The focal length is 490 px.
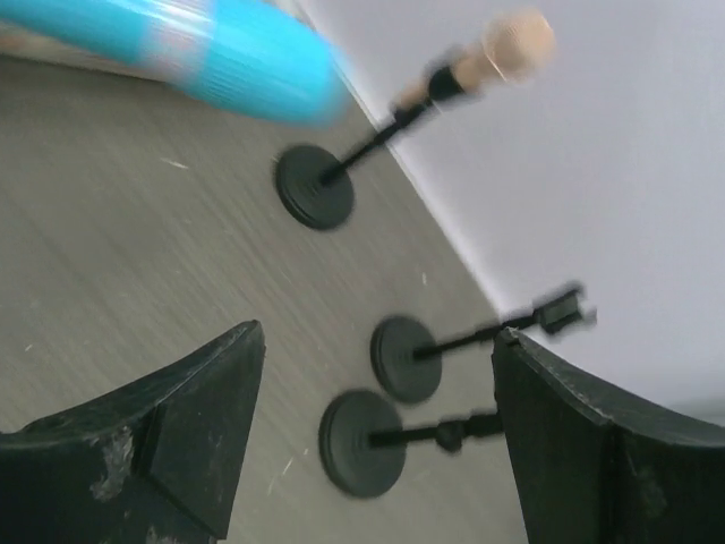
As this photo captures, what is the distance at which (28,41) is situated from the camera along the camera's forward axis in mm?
382

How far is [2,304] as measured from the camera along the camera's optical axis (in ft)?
1.185

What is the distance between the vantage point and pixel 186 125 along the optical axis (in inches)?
20.45

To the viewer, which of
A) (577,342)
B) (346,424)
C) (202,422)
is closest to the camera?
(202,422)

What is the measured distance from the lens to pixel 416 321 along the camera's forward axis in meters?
0.624

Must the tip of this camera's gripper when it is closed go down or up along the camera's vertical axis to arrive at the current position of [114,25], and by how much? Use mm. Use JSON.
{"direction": "up", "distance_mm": 101}

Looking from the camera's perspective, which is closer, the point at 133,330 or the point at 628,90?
the point at 133,330

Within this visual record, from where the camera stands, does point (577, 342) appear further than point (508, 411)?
Yes

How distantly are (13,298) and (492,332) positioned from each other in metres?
0.434

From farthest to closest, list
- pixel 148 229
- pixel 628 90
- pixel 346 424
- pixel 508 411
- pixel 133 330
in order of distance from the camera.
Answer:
pixel 628 90 → pixel 346 424 → pixel 148 229 → pixel 133 330 → pixel 508 411

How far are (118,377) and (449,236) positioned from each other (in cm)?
51.7

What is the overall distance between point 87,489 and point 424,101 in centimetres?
47.3

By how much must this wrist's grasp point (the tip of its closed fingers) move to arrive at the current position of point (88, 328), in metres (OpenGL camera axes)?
(-0.219, -0.024, -0.244)

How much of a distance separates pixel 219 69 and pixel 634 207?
613 mm

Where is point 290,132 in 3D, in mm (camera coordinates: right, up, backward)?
(-89, 174, -617)

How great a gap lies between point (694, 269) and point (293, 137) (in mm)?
554

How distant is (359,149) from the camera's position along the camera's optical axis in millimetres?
559

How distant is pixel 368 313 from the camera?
1.957 feet

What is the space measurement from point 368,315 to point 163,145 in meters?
0.289

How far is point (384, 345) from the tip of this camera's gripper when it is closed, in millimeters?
433

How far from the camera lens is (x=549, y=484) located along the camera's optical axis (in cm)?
9.7

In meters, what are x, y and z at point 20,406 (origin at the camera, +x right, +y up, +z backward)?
(-0.237, -0.093, -0.347)

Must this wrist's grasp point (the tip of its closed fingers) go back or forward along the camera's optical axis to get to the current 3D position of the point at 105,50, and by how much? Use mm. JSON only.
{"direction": "forward", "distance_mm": 23}

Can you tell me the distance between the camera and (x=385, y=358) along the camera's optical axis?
0.570 metres

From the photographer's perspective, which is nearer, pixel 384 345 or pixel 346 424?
pixel 346 424

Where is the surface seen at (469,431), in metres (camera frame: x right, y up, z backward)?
(0.093, -0.138, -0.419)

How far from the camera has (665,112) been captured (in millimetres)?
566
